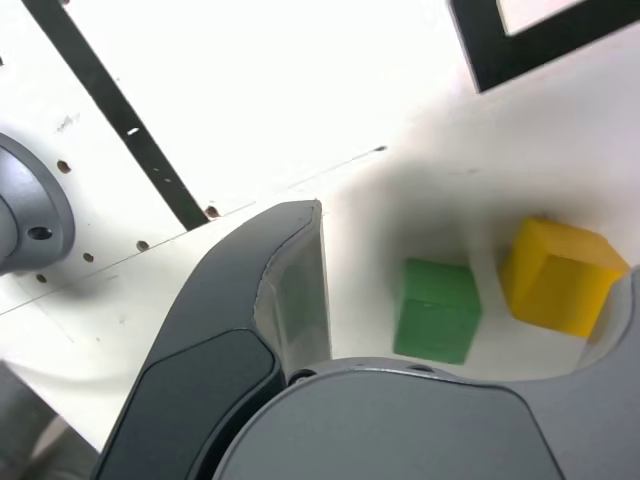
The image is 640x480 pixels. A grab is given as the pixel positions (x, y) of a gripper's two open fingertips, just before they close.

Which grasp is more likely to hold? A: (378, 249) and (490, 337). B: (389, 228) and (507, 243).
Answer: A

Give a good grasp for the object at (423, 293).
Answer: [[379, 291], [486, 307]]

